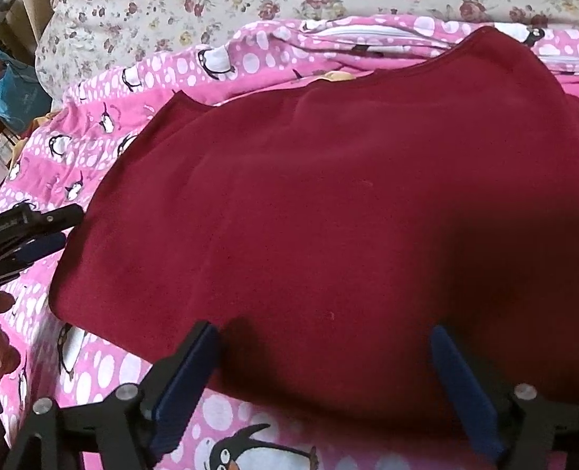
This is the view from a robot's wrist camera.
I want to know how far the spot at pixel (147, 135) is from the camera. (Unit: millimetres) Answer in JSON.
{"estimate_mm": 287}

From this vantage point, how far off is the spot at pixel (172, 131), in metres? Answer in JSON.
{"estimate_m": 0.282}

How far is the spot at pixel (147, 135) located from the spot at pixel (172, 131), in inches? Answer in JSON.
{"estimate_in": 1.2}

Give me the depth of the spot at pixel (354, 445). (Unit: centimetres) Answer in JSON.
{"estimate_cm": 10.1}

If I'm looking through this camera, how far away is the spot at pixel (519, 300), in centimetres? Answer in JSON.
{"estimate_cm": 9.5}

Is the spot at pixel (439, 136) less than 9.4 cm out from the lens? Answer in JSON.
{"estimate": false}

